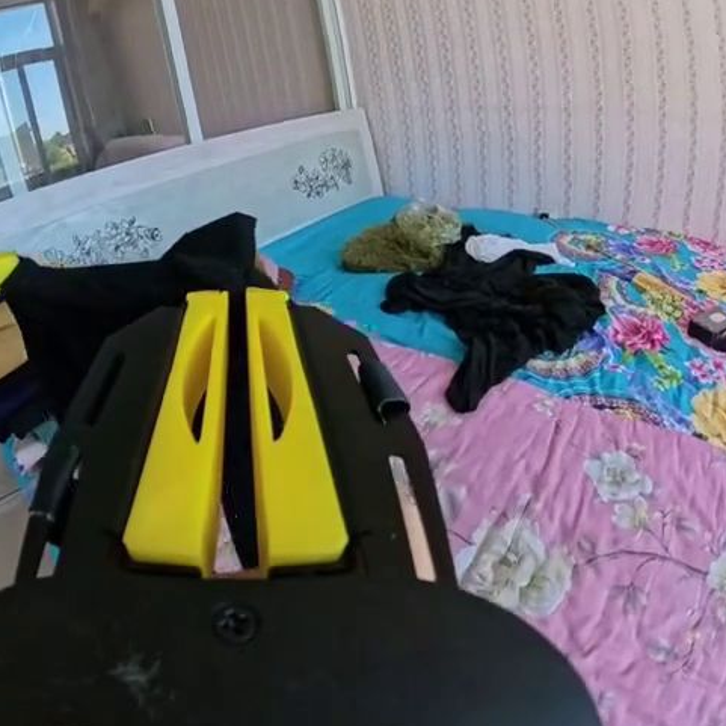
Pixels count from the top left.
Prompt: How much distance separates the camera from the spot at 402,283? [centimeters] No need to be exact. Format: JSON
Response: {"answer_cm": 112}

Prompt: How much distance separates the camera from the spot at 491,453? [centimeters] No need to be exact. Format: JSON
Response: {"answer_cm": 69}

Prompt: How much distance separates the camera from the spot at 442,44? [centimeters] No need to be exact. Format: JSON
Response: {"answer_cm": 146}

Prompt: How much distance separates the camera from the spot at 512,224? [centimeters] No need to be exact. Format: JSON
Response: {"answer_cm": 151}

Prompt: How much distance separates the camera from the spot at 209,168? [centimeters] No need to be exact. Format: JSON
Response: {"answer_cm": 112}

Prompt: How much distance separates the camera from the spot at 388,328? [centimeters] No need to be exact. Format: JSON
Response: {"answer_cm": 99}

